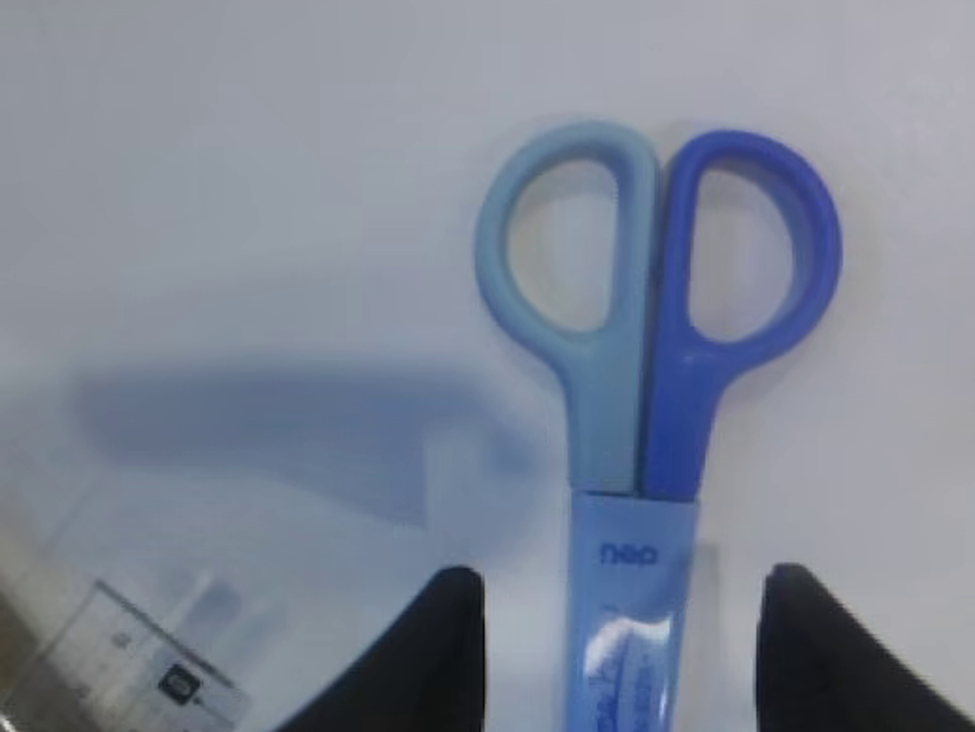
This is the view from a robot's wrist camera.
- Looking through the gripper camera, what's the vertical distance between the gripper's aim line and the blue scissors seen at [644, 378]? Report lengths in m. A rough figure will do.
- up 0.03 metres
- How far must the jaws travel forward to reach the level of the blue scissors seen at [644, 378]? Report lengths in m. A rough figure will do.
- 0.03 metres
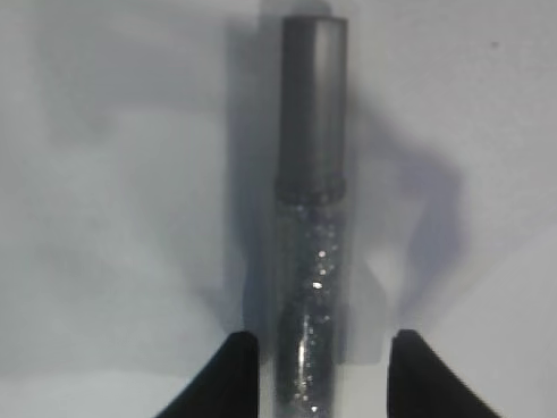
- Looking through the gripper camera, what's the vertical distance between the gripper's aim line and the silver glitter glue pen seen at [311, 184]? Report lengths in m. A rough figure will do.
- up 0.05 metres
